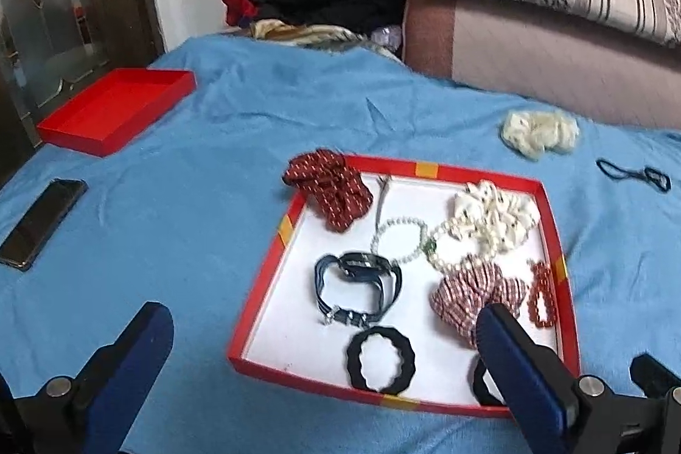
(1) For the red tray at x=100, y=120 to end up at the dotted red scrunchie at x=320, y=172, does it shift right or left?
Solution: Right.
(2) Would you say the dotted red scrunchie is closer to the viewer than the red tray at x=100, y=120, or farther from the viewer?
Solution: Closer.
